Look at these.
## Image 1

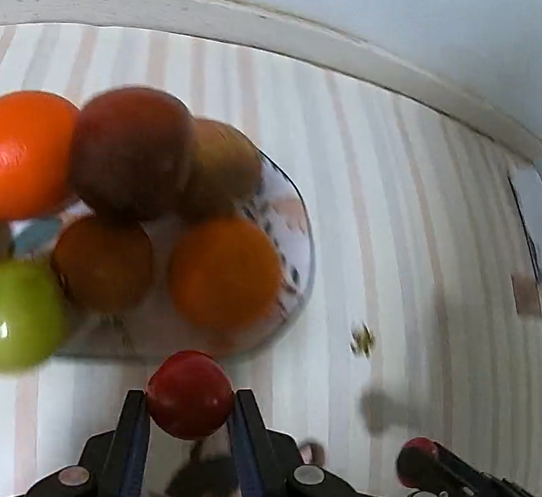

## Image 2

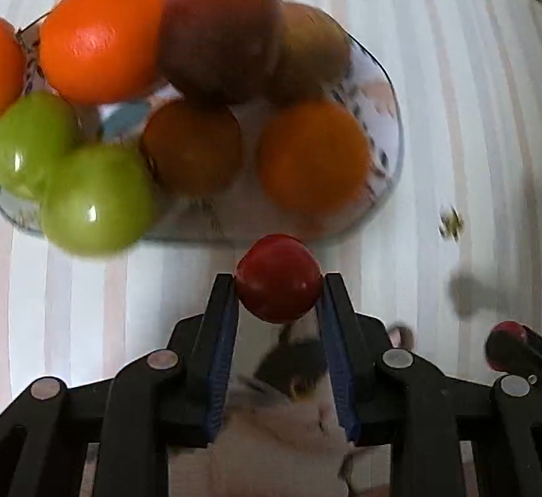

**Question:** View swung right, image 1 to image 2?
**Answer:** No

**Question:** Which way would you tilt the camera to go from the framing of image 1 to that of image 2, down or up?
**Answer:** Down

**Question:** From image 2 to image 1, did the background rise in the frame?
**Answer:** No

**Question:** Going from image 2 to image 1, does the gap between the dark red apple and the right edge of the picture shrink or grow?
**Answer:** Grow

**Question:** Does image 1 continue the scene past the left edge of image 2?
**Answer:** No

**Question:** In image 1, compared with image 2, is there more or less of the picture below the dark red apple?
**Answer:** Less

